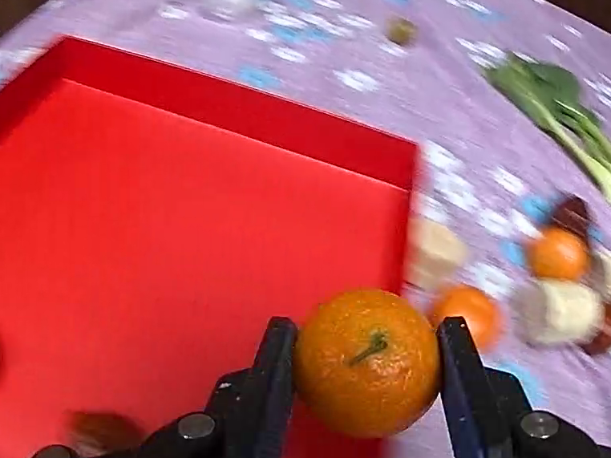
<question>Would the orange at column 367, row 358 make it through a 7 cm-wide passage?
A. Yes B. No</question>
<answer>A. Yes</answer>
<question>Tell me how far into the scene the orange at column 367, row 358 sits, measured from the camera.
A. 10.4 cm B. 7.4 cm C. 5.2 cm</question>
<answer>A. 10.4 cm</answer>
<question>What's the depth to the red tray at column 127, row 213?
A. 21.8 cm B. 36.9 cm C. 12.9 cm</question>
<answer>A. 21.8 cm</answer>
